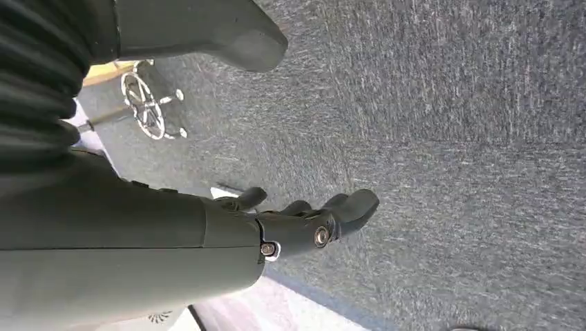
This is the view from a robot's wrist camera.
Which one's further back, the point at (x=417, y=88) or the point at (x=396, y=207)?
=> The point at (x=396, y=207) is further.
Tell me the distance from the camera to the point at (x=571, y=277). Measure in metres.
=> It's roughly 0.592 meters from the lens.
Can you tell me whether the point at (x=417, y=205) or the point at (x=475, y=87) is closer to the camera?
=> Pretty sure it's the point at (x=475, y=87).
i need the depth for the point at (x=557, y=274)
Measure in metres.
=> It's roughly 0.605 meters from the lens.
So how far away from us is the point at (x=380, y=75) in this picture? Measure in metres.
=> Close to 0.637 meters.
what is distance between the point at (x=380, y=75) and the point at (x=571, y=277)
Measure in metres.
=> Straight line: 0.559 meters.
